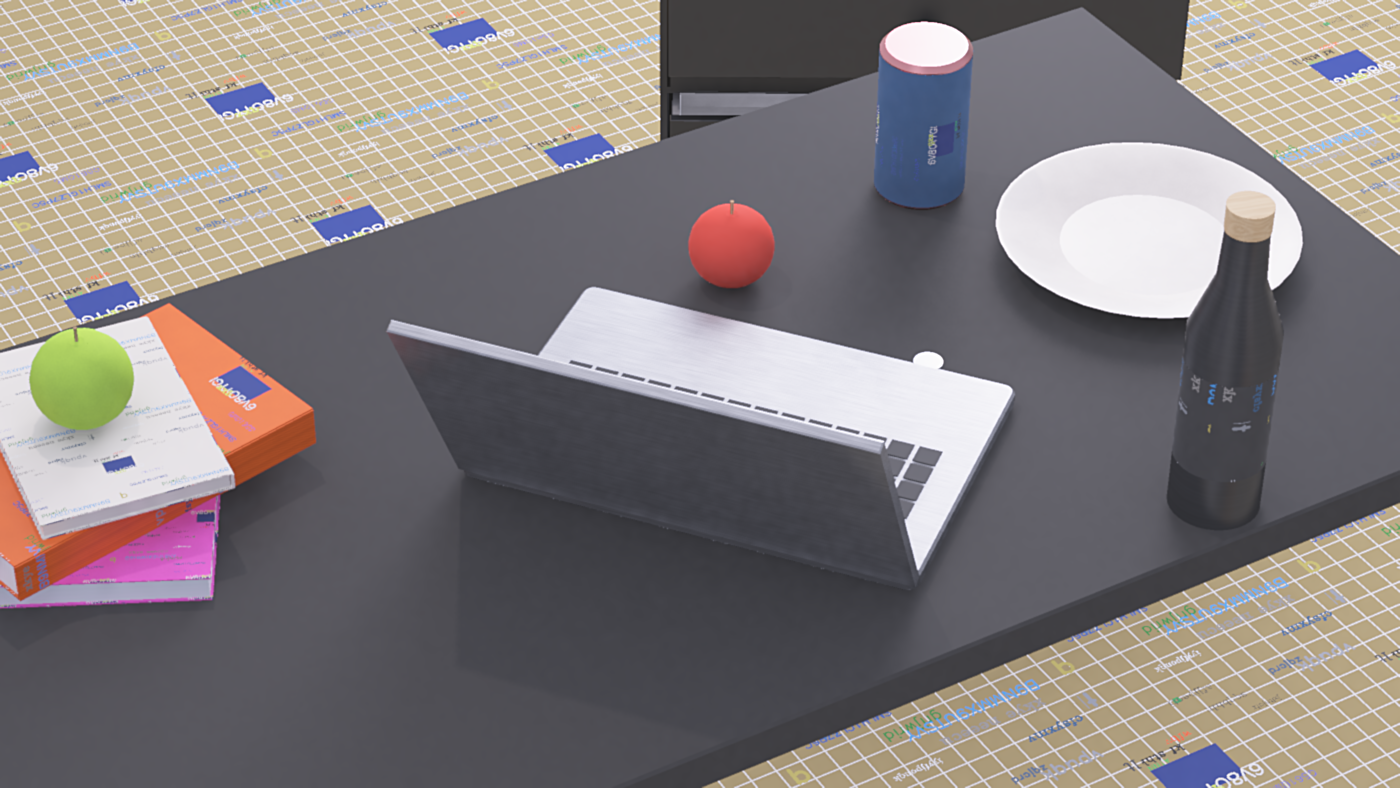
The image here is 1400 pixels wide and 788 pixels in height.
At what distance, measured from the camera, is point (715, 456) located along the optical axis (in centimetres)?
200.4

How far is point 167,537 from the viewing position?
2.10 metres

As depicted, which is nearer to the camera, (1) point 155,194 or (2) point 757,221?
(2) point 757,221

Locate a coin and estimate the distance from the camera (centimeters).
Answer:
[929, 360], 227.6 centimeters

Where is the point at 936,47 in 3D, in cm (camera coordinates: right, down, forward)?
(16.7, -24.4, 236.6)

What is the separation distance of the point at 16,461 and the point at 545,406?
1.125 feet

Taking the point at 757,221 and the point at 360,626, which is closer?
the point at 360,626

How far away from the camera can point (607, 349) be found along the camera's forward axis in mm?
2267

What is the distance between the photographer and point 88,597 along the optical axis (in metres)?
2.08

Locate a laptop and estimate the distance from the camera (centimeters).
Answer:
(715,443), 198.6 centimeters

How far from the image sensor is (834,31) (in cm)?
335.3

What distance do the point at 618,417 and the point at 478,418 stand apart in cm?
11.9

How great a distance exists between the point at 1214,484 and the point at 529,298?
1.666 ft

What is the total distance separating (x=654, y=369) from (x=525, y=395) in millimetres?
242

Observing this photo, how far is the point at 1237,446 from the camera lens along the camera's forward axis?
2098mm

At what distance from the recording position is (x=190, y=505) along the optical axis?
2.12 meters

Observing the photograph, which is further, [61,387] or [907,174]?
[907,174]

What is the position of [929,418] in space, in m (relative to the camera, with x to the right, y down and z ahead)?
(0.151, 0.016, 2.210)

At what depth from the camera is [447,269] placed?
236.0cm
